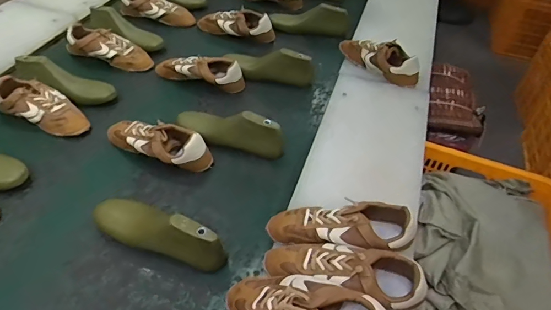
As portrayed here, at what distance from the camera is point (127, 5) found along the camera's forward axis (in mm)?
1321

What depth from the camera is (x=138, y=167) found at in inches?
35.21

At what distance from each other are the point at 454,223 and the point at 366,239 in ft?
0.98

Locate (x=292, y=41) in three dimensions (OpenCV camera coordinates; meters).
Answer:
(0.058, -0.379, 1.360)

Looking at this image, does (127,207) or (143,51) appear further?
(143,51)

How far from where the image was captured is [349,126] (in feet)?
3.06

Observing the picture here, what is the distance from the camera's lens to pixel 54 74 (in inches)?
39.59

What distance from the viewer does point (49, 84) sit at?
1002 millimetres

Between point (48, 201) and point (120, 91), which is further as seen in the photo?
point (120, 91)

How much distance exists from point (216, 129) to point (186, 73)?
267 millimetres

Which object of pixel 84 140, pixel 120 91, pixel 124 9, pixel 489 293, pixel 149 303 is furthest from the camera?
pixel 124 9

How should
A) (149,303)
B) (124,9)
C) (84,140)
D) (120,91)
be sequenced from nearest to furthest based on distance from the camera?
(149,303) → (84,140) → (120,91) → (124,9)

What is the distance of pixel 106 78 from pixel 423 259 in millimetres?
924

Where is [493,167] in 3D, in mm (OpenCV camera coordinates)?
(570, 34, 1065)

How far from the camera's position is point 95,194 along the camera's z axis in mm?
843

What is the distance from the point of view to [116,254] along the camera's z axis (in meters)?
0.75

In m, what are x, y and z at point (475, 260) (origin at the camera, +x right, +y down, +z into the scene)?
(0.406, 0.213, 0.830)

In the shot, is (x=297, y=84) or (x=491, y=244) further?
(x=297, y=84)

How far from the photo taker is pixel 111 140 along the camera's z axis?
0.93 meters

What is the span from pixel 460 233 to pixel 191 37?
1.01 meters

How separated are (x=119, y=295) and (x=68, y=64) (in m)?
0.74

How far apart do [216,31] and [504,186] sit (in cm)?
96.3

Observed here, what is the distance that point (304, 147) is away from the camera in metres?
0.92
